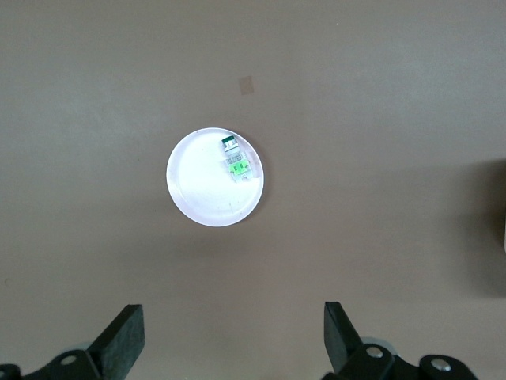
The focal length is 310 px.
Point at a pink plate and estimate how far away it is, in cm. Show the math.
Pixel: (198, 190)
Edges: (179, 142), (250, 212)
Apparent span = sqrt((250 - 179)**2 + (212 - 142)**2) = 100 px
Real span ~ 18.5 cm
Distance = focal length * real span / apparent span = 310 * 18.5 / 100 = 57.4 cm
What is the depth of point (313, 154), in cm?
55.6
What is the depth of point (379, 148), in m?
0.54
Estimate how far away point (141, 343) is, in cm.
14.7
